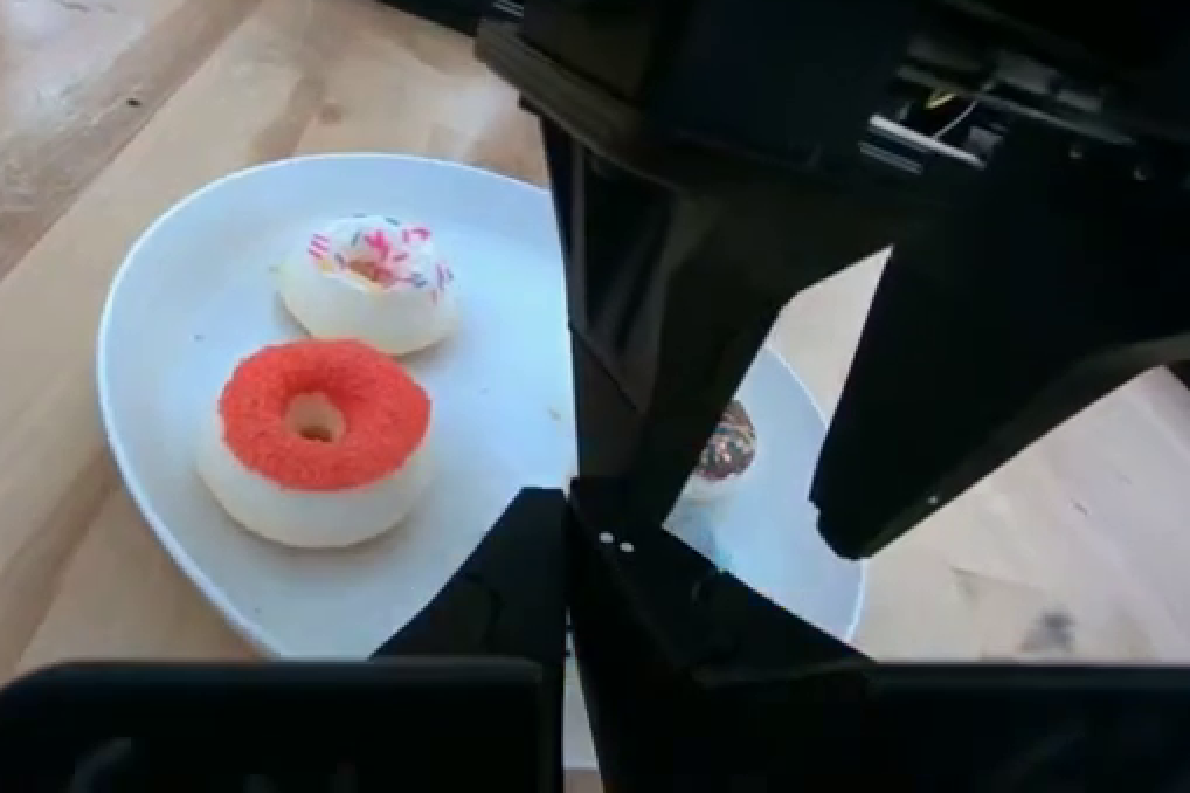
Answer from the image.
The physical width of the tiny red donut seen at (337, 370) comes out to forty-four millimetres.
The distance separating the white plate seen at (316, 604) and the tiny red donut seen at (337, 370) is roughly fifty-three millimetres.
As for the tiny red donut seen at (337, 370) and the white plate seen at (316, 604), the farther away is the tiny red donut.
